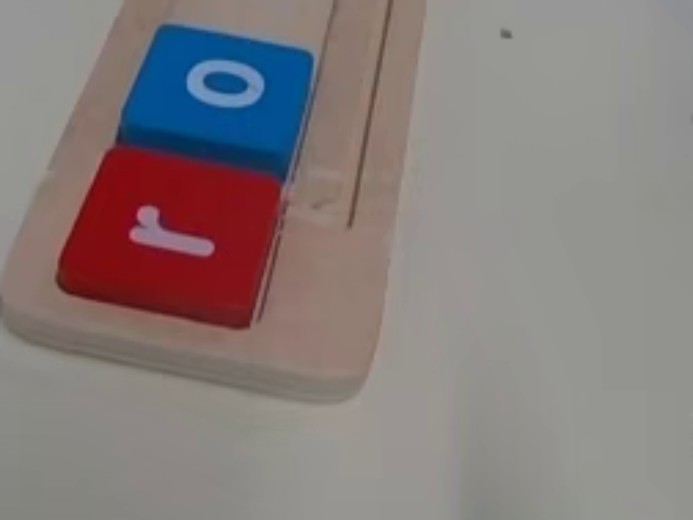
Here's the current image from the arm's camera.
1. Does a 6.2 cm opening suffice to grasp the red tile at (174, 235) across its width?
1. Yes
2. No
1
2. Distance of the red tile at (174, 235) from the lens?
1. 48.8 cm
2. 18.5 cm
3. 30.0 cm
2
